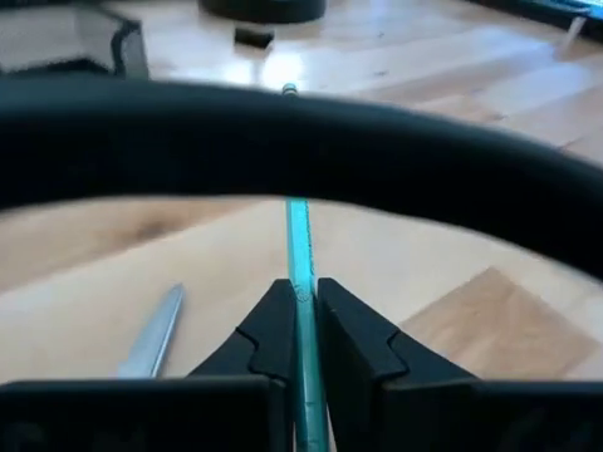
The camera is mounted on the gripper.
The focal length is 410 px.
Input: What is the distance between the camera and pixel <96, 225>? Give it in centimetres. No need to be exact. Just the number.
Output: 18
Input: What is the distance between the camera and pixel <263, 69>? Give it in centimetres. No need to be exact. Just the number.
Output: 35
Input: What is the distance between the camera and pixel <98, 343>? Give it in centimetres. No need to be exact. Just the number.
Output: 14
